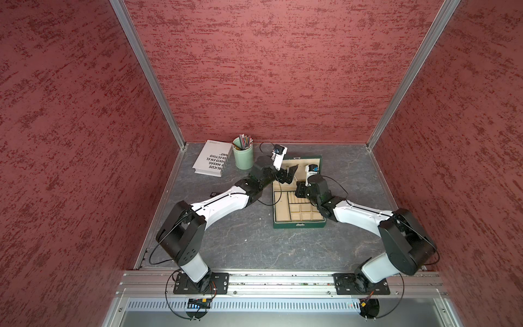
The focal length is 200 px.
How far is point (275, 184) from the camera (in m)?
0.963
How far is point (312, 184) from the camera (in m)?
0.708
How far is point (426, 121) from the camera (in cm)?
83.7
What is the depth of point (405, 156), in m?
0.972
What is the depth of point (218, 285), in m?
0.746
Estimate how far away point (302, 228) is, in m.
0.893
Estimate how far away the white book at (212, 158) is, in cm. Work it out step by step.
Endpoints: (199, 153), (226, 163)
Actual size ≈ 16.7 cm
Size in pixels = √((226 − 199)² + (163 − 153)²) = 29 px
Distance from the camera = focal length × actual size ÷ size in pixels = 200 × 16.7 ÷ 29 = 115.2 cm
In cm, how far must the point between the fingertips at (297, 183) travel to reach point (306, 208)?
12.3
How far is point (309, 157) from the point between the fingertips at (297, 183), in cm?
13.4
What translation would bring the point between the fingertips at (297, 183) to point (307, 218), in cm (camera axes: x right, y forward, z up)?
3.9, -5.4, -14.8
